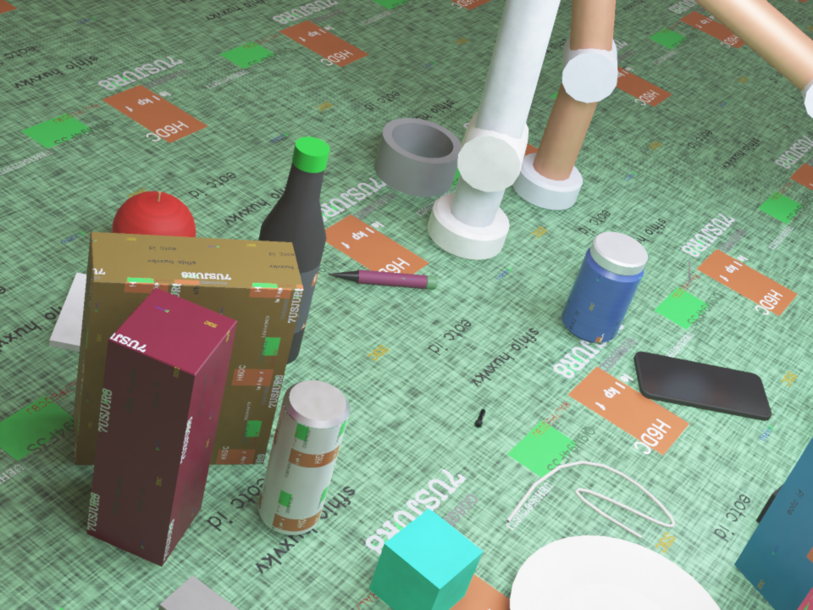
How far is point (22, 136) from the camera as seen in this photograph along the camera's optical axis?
1.376 meters

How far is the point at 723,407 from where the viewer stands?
1.280 metres

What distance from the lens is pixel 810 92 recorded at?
1380mm

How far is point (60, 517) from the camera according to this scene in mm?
985

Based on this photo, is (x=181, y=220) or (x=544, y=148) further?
(x=544, y=148)

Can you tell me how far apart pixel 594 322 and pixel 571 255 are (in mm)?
164

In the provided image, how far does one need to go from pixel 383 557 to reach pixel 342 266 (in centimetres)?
43.1

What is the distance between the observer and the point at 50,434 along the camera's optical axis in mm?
1050

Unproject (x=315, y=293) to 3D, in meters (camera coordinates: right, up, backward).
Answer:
(-0.094, 0.012, -1.281)

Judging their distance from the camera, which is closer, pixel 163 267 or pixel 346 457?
pixel 163 267

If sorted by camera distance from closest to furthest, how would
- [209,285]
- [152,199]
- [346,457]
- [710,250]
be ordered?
[209,285]
[346,457]
[152,199]
[710,250]

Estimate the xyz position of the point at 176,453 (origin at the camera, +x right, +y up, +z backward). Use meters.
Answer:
(-0.166, -0.108, -0.893)

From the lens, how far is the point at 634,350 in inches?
52.52

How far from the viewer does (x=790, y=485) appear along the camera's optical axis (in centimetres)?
104.6

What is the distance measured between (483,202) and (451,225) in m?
0.045

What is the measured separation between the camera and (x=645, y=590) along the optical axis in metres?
1.062

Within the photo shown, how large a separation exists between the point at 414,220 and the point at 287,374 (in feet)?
1.065

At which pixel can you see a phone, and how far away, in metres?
(701, 385), 1.299 metres
